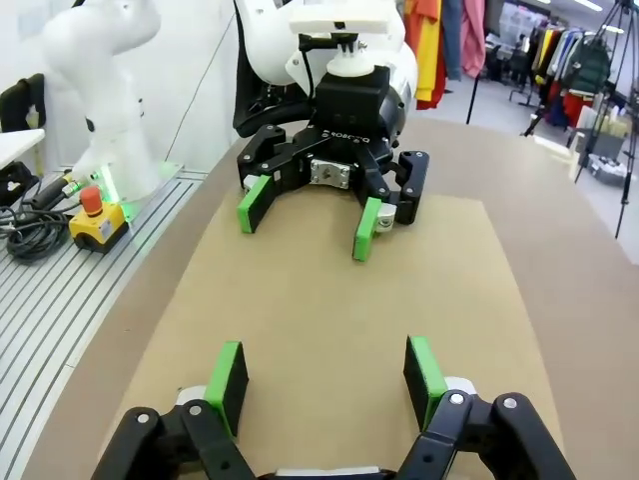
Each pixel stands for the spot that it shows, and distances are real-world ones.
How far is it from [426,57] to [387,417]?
1.611 m

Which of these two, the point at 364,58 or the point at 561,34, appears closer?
the point at 364,58

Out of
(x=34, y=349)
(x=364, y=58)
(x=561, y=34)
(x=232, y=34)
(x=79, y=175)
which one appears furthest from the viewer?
(x=561, y=34)

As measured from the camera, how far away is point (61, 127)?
1.582 m

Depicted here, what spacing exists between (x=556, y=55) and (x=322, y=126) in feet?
14.738

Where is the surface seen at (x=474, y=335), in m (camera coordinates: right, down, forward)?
(0.082, 0.046, 0.177)

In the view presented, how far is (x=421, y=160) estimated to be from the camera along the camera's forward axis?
26.4cm

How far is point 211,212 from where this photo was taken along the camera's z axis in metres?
0.403

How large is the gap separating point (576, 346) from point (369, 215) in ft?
0.779

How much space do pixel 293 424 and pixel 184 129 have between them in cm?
172.7

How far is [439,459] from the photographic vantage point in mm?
82

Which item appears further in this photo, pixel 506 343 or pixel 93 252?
pixel 93 252

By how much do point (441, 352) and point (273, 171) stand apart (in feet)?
0.548

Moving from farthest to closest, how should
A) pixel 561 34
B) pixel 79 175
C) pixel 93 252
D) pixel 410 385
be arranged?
pixel 561 34 → pixel 79 175 → pixel 93 252 → pixel 410 385

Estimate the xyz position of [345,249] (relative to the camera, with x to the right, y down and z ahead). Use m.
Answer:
(0.017, 0.001, 0.233)

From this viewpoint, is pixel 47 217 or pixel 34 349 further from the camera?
pixel 47 217

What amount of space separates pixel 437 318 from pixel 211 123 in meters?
1.735

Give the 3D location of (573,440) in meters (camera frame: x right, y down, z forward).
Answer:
(0.191, 0.144, 0.196)

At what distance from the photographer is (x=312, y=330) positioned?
179 millimetres

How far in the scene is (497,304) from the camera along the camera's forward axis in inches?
7.65

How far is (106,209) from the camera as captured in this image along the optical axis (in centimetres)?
54.4

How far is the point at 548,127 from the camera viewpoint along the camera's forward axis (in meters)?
3.615

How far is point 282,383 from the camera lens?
15.4 centimetres
